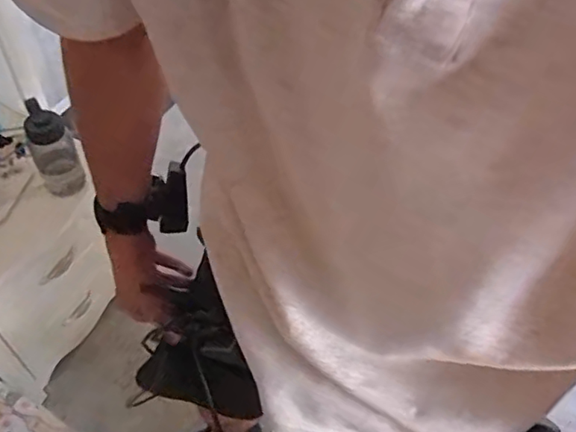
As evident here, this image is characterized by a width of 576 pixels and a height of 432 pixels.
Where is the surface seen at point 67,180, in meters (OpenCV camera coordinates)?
(-0.454, -0.073, 1.128)

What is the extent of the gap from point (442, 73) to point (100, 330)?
142.4cm

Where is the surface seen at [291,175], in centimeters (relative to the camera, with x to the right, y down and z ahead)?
(0.2, -2.4, 33.0)

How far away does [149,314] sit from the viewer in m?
0.63

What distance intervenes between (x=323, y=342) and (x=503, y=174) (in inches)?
9.23

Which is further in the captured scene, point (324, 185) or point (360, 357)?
point (360, 357)

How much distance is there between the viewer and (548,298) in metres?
0.27

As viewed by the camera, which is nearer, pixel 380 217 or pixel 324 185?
pixel 380 217

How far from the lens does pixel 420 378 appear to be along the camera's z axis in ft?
1.37

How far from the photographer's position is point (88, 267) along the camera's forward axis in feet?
4.27

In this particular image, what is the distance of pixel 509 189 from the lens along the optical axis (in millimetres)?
206

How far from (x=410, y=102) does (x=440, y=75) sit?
15mm

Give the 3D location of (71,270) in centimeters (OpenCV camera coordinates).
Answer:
(-49.7, 12.6, 124.7)

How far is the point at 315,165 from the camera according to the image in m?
0.29

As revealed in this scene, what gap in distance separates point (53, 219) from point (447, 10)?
3.548 ft

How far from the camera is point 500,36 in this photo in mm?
180

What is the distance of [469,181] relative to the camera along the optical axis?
213 mm

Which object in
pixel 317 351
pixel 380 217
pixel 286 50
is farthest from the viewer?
pixel 317 351

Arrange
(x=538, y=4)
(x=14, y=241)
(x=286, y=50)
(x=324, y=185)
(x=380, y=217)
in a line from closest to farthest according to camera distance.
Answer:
(x=538, y=4)
(x=286, y=50)
(x=380, y=217)
(x=324, y=185)
(x=14, y=241)

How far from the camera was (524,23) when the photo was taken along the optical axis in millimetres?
174

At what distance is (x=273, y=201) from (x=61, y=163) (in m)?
0.90

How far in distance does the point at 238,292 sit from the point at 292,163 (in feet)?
0.55
